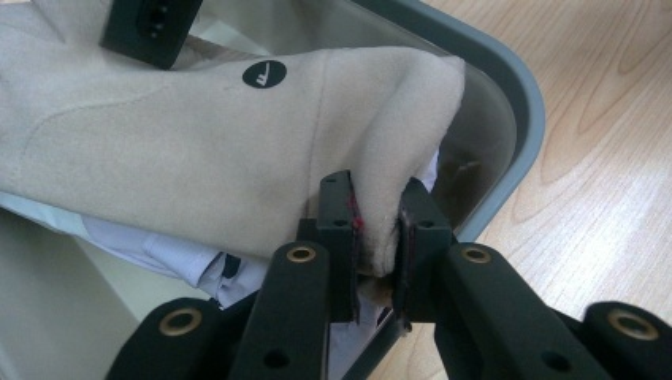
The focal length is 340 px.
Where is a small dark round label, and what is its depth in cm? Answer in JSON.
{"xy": [265, 75], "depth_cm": 11.3}
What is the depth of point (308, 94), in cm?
10.8
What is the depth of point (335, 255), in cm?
7.7
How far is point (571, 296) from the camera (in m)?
0.162
